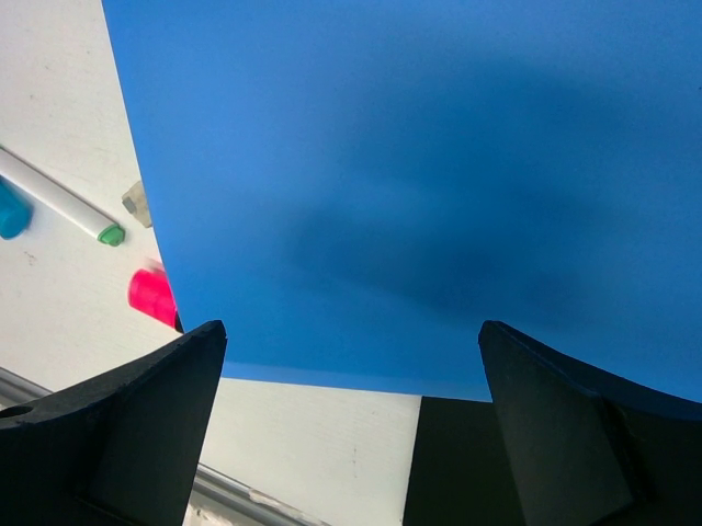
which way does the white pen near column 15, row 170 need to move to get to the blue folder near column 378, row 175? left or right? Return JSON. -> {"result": "right"}
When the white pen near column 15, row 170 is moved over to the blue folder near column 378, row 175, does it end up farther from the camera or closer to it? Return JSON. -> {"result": "closer"}
